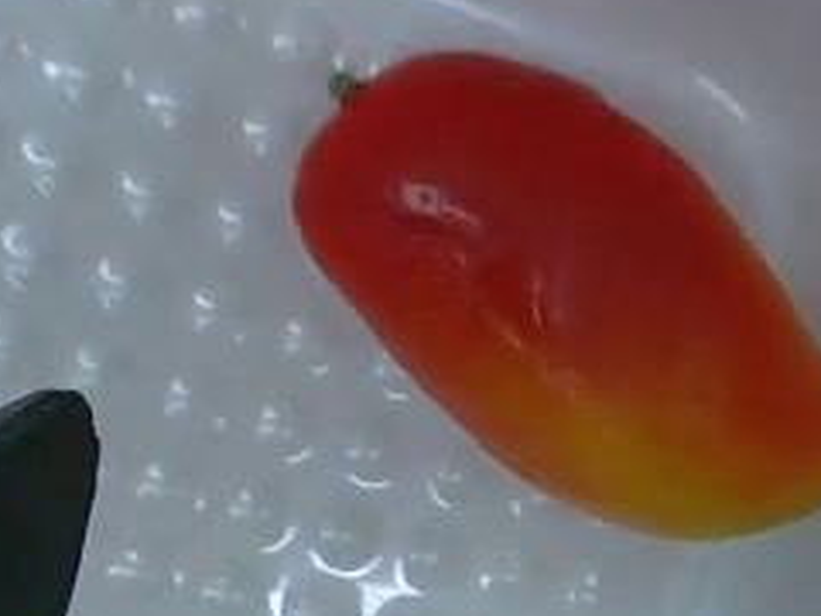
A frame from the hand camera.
How wide is the fruit at (572, 302), for grasping purposes? I need it in m. Leave out the unit.
Answer:
0.058
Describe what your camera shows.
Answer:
A red and yellow mango-like fruit with a small green stem lies on a pale, shiny surface covered in bumps, with a dark gripper finger visible at the lower left.
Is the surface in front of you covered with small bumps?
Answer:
Yes, much of the pale surface is covered with small shiny bumps.
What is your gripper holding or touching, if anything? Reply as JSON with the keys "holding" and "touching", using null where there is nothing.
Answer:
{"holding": null, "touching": null}
how long the fruit at (572, 302) in real life
I need it in m. Leave out the unit.
Answer:
0.106
